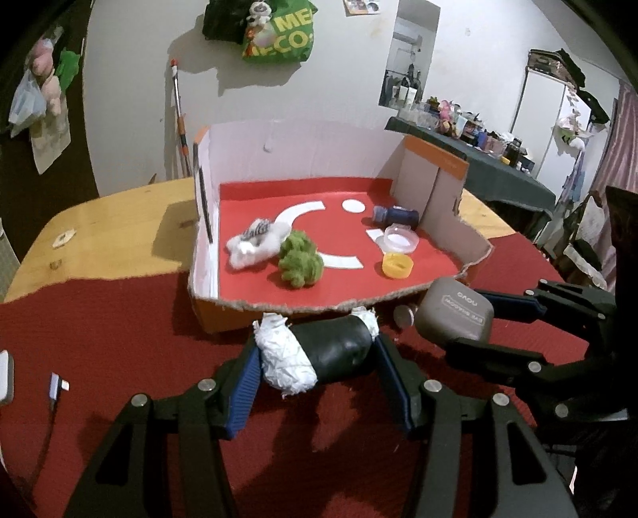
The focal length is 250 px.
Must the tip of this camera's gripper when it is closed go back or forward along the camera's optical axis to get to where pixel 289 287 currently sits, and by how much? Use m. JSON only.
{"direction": "forward", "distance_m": 0.072}

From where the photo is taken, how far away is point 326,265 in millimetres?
231

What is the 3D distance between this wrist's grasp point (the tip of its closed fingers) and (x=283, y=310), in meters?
0.028

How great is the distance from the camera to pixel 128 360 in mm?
139

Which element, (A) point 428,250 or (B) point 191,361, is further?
(A) point 428,250

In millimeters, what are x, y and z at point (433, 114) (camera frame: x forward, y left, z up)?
(1103, -679, 966)

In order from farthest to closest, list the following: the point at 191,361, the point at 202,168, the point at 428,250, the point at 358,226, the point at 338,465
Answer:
the point at 358,226, the point at 428,250, the point at 202,168, the point at 191,361, the point at 338,465

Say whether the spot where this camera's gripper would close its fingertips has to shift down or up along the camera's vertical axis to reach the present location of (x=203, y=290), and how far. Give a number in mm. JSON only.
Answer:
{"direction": "up", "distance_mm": 24}

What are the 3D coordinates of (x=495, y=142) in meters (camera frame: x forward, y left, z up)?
(1.070, -1.111, 0.850)

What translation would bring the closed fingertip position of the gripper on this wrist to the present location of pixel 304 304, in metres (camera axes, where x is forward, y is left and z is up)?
(0.061, 0.012, 0.013)

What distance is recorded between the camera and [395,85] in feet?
3.507

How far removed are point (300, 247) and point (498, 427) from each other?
0.634 feet

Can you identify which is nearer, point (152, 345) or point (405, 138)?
point (152, 345)

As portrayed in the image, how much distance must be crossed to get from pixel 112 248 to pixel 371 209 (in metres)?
0.355

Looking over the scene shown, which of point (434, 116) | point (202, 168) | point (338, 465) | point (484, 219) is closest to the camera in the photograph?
point (338, 465)

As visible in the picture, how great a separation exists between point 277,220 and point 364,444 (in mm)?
245

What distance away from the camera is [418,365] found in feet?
0.559

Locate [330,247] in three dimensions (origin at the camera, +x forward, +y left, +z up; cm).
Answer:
(25.8, -1.2, 3.1)

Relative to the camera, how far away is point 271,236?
21.5 cm

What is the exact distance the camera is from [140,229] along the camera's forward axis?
0.256 metres

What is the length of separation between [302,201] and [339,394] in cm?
25.1

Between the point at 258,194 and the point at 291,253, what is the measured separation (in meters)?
0.154

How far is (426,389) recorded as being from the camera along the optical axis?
0.073m

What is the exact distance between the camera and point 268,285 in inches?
8.01

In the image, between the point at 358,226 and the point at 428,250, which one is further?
the point at 358,226

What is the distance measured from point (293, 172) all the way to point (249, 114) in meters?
1.082

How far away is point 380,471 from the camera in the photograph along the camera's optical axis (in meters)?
0.113
